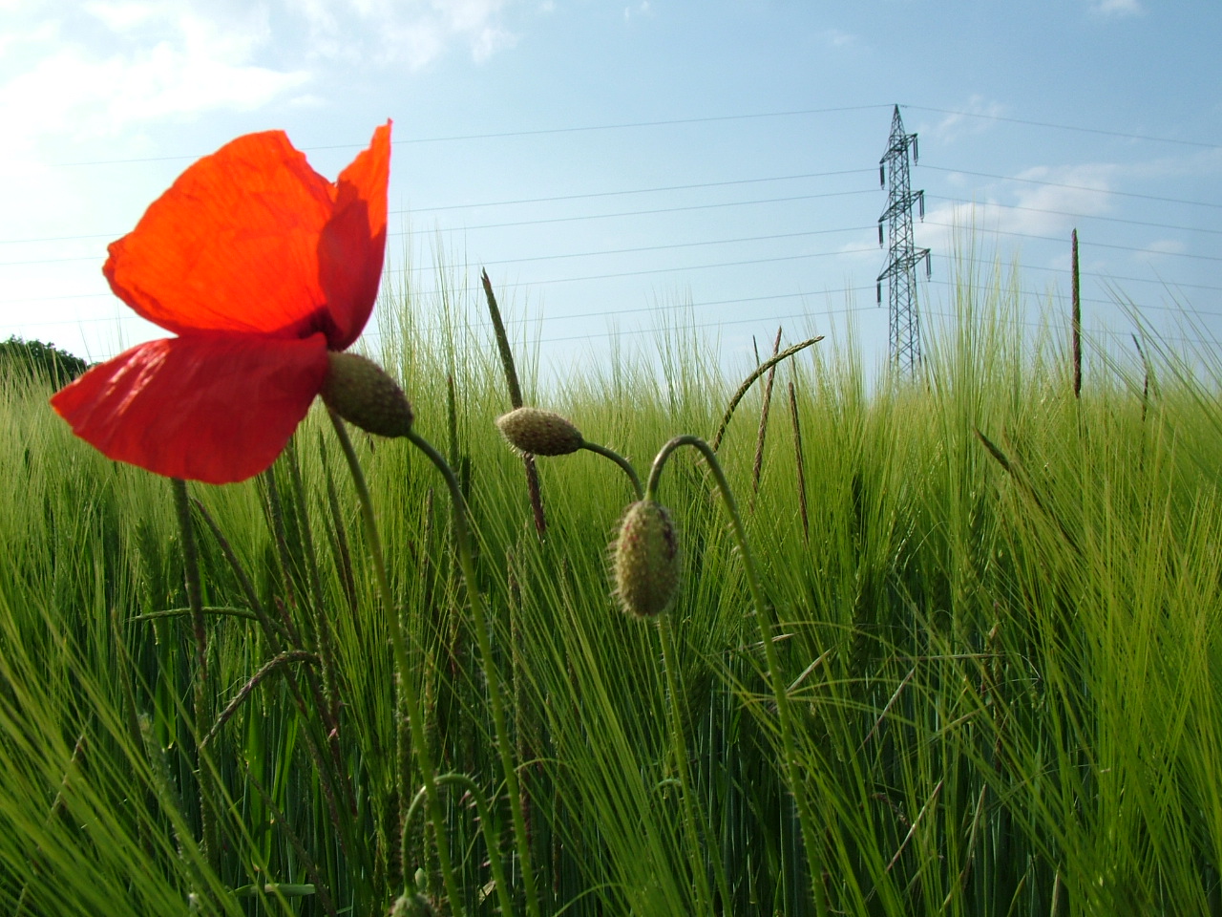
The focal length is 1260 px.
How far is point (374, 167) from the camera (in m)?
0.21
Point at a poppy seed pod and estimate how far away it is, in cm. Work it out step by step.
Location: (646, 560)
Endpoints: (644, 616), (648, 501)
Size in pixels = √((648 − 644)² + (616 − 501)²) = 115 px
Real size ≈ 2.2 cm
Depth = focal length × real size ÷ size in pixels = 1260 × 2.2 ÷ 115 = 24.1 cm
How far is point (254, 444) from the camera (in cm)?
19.6
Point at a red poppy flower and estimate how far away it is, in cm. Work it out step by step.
Location: (235, 309)
Endpoints: (132, 462), (389, 122)
Size in pixels = √((389 − 132)² + (462 − 122)²) = 426 px
Real size ≈ 7.1 cm
Depth = focal length × real size ÷ size in pixels = 1260 × 7.1 ÷ 426 = 21.0 cm
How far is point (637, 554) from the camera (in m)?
0.23
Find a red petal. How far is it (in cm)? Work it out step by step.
Location: (199, 402)
Endpoints: (66, 419), (321, 388)
Size in pixels = √((321 − 66)² + (419 − 388)²) = 257 px
Real size ≈ 4.0 cm
Depth = focal length × real size ÷ size in pixels = 1260 × 4.0 ÷ 257 = 19.6 cm
